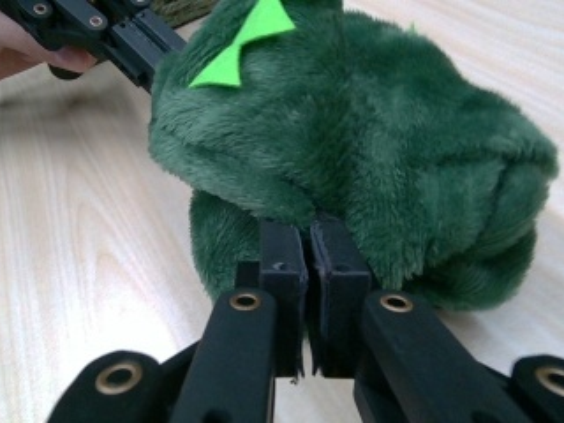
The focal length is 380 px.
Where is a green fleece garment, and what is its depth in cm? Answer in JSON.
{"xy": [355, 134], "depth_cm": 12.1}
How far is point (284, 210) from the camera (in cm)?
9.8
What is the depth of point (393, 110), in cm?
12.3
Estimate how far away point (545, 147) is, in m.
0.093
